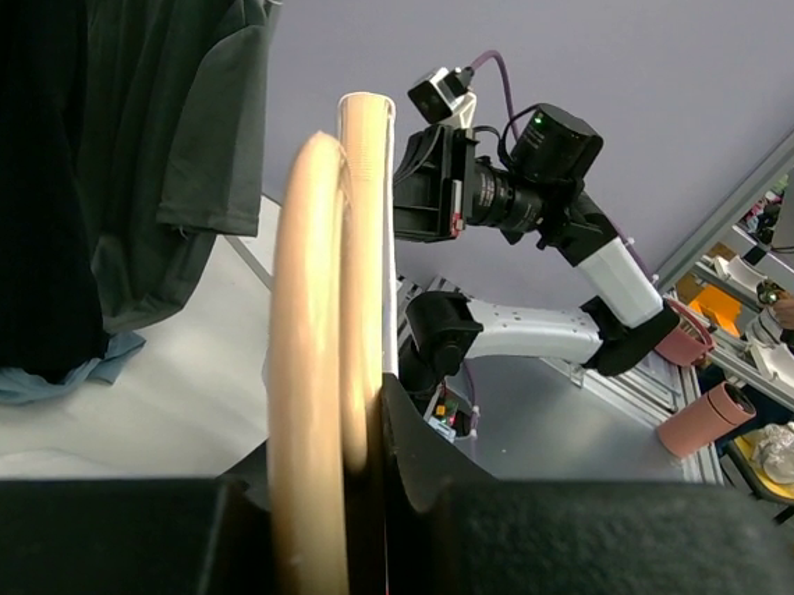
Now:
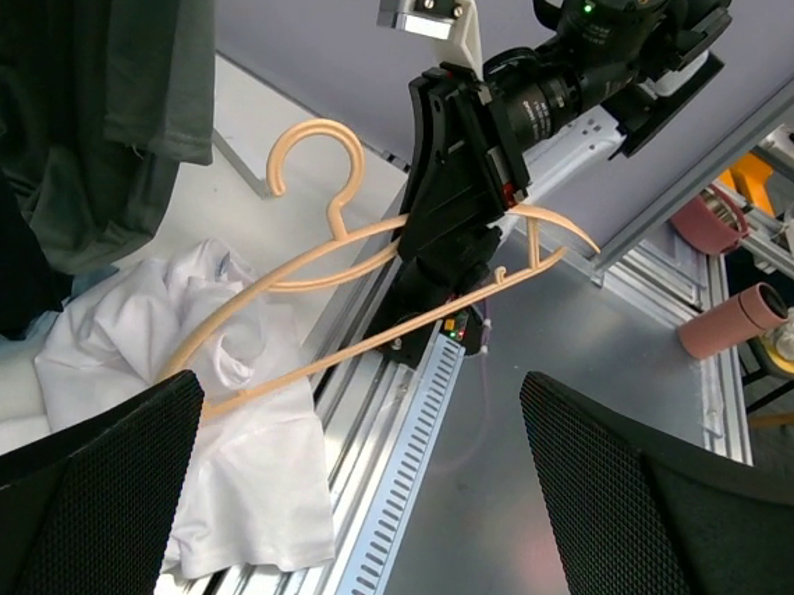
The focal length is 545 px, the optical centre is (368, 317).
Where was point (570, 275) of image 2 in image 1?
[553, 376]
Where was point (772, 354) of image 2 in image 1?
[761, 477]
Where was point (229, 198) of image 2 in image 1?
[244, 291]
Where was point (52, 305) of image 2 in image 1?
[95, 353]
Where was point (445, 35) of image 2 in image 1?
moved
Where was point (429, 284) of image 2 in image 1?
[421, 367]
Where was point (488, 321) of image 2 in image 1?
[476, 408]
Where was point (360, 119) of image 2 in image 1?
hidden
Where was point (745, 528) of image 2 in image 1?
on the gripper
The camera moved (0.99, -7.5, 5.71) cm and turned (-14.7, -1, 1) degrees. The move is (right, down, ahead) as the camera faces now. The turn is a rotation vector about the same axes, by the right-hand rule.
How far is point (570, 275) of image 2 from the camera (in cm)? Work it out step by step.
Same point in image 1: (553, 376)
Lens distortion: small
With the camera's turn undone = (553, 376) rotated by (14.7, 1, -1) degrees = (565, 232)
Parallax in y = 232 - 275 = -43 px
Pixels from centre = 232 - 317 = -85 px
Depth = (focal length · move down - pixels from centre · move ahead) / parallax = (545 · (-7.5) - (-85) · 5.71) / (-43) = (-4087.5 - (-485.35)) / (-43) = -3602.15 / (-43) = 83.8 cm
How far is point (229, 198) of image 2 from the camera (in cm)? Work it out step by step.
Same point in image 1: (244, 291)
Lens distortion: small
With the camera's turn undone = (244, 291) rotated by (14.7, 1, -1) degrees = (247, 149)
Parallax in y = 149 - 198 = -49 px
Pixels from centre = 149 - 317 = -168 px
Depth = (focal length · move down - pixels from centre · move ahead) / parallax = (545 · (-7.5) - (-168) · 5.71) / (-49) = (-4087.5 - (-959.28)) / (-49) = -3128.22 / (-49) = 63.8 cm
